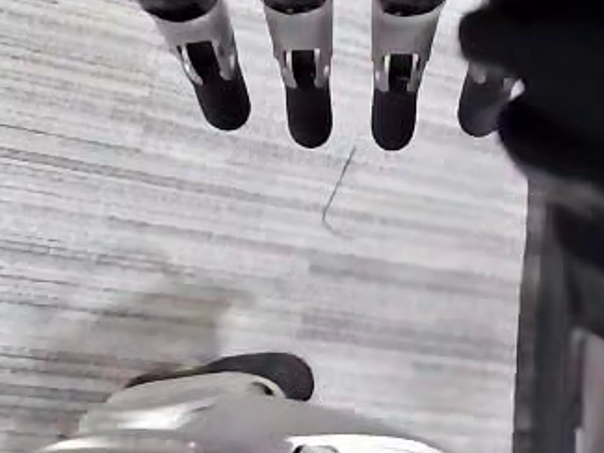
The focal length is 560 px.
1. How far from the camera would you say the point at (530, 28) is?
about 2.4 inches
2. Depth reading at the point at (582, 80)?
about 2.4 inches
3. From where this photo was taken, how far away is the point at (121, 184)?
about 23.8 inches
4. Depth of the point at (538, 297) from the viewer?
about 25.0 inches
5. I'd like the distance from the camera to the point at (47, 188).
about 23.4 inches
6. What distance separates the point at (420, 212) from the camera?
about 25.4 inches
